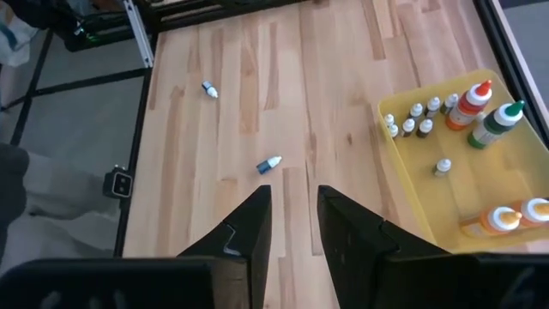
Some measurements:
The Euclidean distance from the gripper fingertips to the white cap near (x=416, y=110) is 43 centimeters.
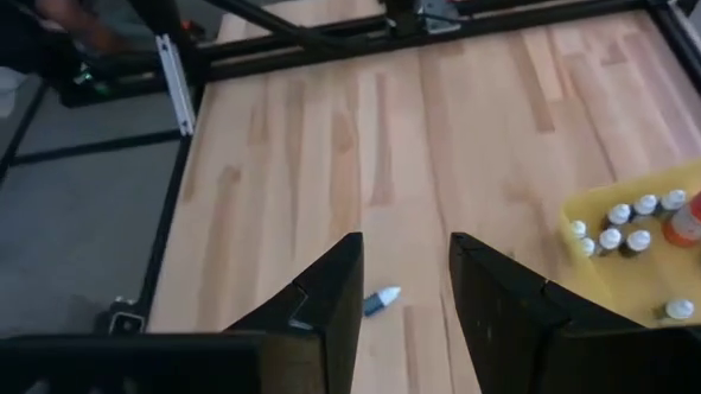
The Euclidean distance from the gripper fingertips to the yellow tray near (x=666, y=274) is 42 centimeters.
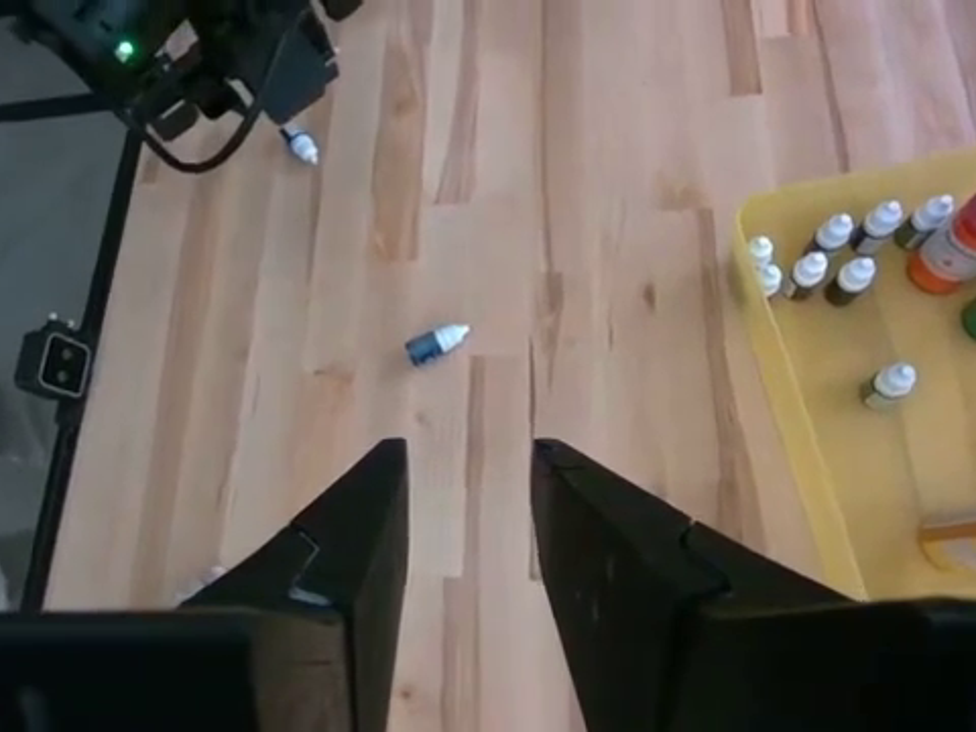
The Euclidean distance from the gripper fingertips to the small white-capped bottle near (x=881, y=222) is 43 centimeters.
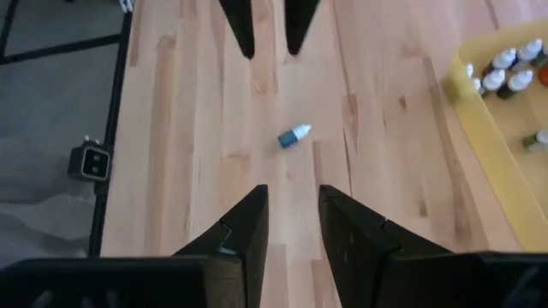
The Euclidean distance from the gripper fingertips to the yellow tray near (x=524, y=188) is 29 centimeters.
